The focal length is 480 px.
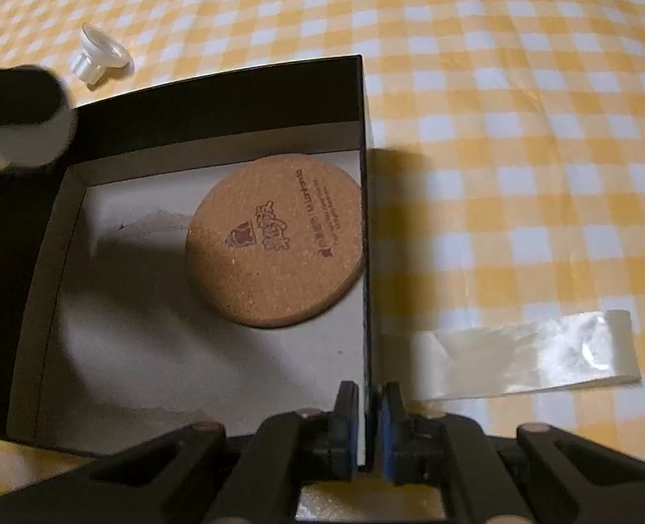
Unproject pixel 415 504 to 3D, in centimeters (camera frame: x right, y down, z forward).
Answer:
(3.7, 10.1, 17.7)

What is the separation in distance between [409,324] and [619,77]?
0.223 meters

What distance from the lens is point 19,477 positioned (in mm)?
216

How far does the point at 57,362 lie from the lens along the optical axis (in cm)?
24.1

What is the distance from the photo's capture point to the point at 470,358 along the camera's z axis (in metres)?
0.200

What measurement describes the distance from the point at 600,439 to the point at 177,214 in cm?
24.7

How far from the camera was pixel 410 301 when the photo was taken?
0.218 m

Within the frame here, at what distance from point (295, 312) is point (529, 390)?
0.365 ft

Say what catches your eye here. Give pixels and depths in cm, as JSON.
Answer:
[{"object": "checked cloth", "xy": [555, 87], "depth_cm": 25.9}, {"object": "round cork coaster", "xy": [277, 240], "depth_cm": 23.6}, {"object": "black box", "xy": [209, 101], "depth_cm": 23.2}]

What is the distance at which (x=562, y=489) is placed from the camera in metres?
0.057

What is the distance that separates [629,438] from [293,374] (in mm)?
157

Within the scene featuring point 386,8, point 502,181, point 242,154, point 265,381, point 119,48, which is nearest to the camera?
point 265,381

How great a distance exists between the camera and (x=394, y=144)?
0.260m

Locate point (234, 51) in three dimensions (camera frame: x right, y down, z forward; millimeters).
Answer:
(-70, -160, 336)

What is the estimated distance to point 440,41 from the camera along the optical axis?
29.3 cm

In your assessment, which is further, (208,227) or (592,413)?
(208,227)

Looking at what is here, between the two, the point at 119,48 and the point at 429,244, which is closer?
the point at 429,244

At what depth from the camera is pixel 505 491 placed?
0.059 meters
